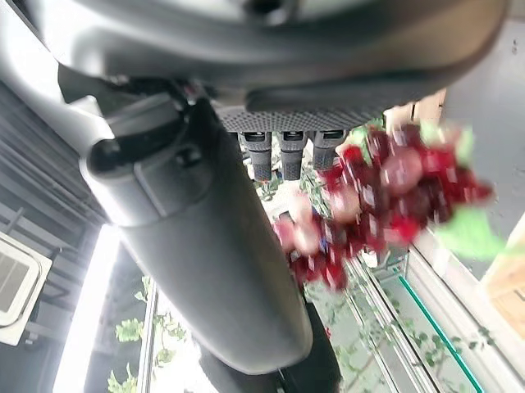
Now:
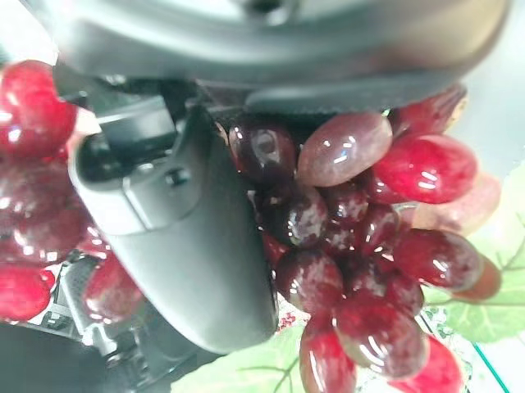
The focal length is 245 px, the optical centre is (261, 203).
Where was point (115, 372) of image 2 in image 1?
out of view
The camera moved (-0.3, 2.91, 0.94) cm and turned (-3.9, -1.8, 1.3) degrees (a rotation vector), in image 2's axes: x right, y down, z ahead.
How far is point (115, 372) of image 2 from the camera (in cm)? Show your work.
In image 1: out of view, so can't triangulate
Estimated depth ≈ 12.4 cm
